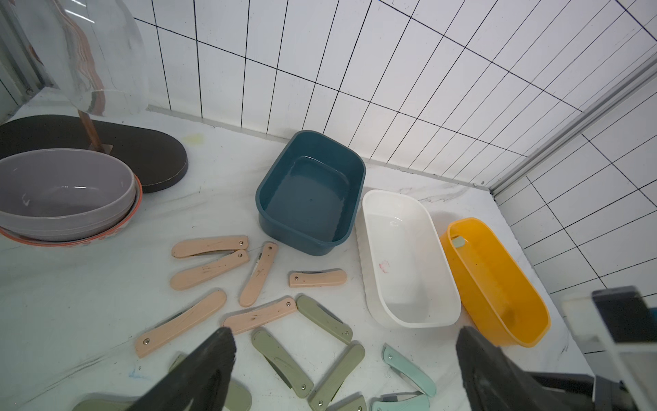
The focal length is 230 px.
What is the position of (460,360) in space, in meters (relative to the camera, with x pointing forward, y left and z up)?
(0.091, -0.047, -0.057)

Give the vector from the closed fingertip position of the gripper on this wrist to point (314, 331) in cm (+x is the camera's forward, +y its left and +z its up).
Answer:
(24.4, 3.8, -12.1)

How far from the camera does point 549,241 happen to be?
682mm

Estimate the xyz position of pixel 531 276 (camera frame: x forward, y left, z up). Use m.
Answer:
(0.622, -0.516, -0.177)

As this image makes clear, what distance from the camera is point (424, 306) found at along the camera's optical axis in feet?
1.436

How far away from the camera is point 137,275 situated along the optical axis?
0.294m

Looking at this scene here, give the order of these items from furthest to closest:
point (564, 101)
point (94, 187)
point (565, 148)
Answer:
1. point (565, 148)
2. point (564, 101)
3. point (94, 187)

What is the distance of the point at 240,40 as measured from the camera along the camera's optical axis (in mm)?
409

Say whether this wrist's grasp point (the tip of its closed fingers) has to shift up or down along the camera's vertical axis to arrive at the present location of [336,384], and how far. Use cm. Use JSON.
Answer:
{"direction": "down", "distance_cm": 17.2}

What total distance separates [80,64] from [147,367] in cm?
28.3

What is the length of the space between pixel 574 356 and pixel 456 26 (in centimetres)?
72.0

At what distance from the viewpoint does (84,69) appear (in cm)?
19.5

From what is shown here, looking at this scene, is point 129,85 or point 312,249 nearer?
point 129,85

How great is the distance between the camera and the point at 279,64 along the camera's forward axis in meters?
0.448

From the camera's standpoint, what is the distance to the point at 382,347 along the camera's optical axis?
0.367 meters

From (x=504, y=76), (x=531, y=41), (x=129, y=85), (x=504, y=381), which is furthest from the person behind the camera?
(x=504, y=76)

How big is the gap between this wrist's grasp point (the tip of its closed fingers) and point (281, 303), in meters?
0.267

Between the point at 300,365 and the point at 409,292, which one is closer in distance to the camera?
the point at 300,365

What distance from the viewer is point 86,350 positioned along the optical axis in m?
0.244

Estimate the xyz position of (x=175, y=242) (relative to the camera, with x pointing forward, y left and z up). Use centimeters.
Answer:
(33.1, 23.7, -4.8)

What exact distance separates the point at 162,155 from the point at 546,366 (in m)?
0.823

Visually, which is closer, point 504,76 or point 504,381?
point 504,381

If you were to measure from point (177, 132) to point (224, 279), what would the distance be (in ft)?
0.944

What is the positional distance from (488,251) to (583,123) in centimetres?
44.8

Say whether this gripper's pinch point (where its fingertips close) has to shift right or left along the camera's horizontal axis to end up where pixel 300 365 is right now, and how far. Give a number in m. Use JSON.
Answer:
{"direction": "left", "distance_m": 0.053}

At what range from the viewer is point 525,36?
0.463 meters

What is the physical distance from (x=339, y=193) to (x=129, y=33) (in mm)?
376
